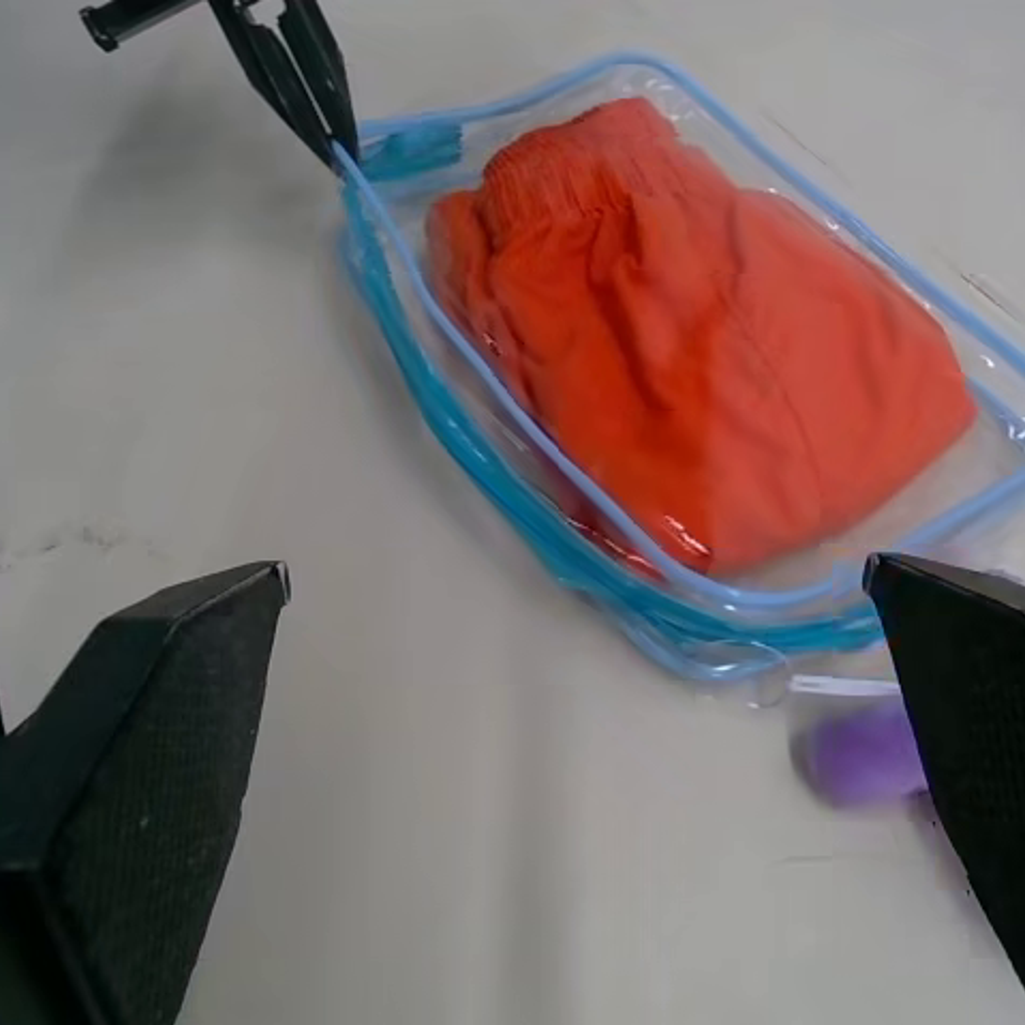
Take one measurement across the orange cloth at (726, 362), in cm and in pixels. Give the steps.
Actual span: about 18.6 cm
Endpoints: (510, 146), (872, 508)
Span in the image = sqrt((872 - 510)^2 + (508 - 146)^2) = 512 px
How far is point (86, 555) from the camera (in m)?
0.274
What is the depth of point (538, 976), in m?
0.210
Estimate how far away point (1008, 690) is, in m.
0.073
